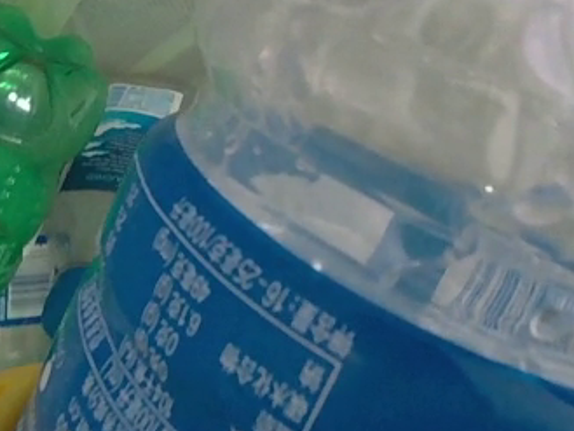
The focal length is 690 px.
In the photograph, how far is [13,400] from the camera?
81 millimetres

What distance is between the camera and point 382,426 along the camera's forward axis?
39 mm

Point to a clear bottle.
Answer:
(442, 250)

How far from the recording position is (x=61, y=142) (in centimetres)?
25.7

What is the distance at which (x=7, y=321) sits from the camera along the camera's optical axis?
0.32m

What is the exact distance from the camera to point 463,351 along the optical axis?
4.0 centimetres

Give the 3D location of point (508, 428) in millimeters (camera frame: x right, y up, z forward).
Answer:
(12, -12, 39)

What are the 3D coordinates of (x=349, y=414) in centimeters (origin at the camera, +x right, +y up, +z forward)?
(0.3, -1.1, 3.9)

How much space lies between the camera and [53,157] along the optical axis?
0.26 meters

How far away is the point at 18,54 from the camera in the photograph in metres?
0.24

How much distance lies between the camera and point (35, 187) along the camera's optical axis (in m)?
0.26
